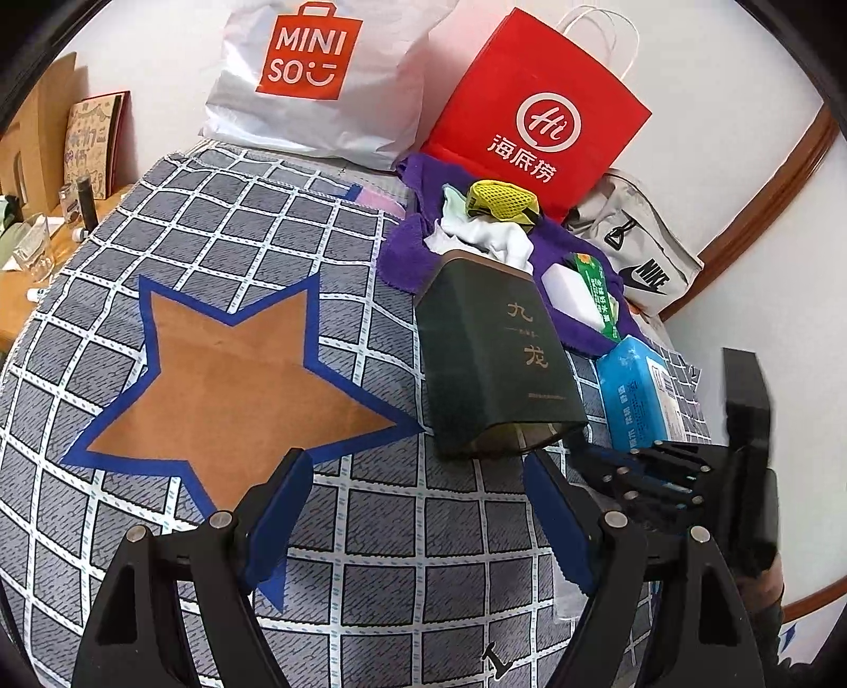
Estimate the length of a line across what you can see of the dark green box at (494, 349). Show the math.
Actual span ~ 8.9 cm
Edge pixels: (424, 371), (555, 331)
Apparent span = sqrt((555 - 424)**2 + (371 - 331)**2) = 137 px
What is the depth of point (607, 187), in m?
0.388
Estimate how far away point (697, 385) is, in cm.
54.3
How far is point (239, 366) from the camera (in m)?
0.160
